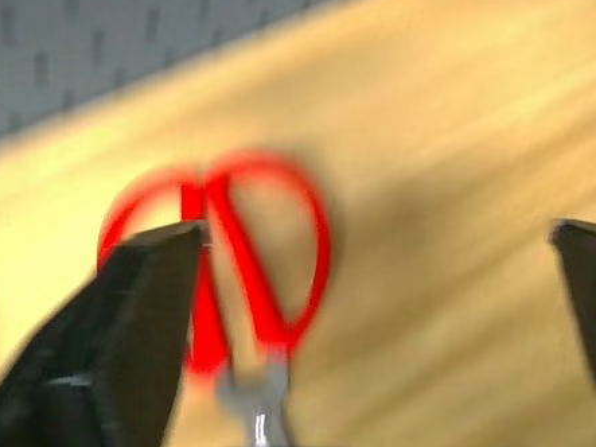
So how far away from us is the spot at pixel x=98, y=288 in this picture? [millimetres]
78

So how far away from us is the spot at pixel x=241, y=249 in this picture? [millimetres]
211

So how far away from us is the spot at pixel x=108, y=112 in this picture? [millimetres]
249

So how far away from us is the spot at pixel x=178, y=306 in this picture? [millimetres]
92

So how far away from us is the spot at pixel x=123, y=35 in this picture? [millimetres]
227

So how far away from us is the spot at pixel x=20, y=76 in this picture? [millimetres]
225

